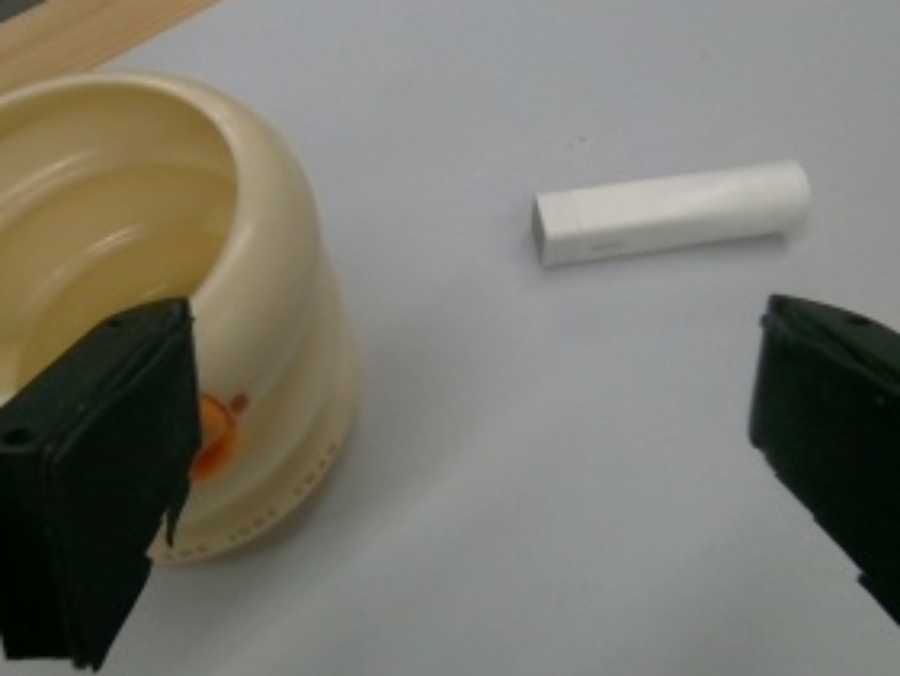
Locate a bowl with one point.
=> column 72, row 257
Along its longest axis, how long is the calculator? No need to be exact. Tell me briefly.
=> I can't answer that: there isn't a calculator in the photo.
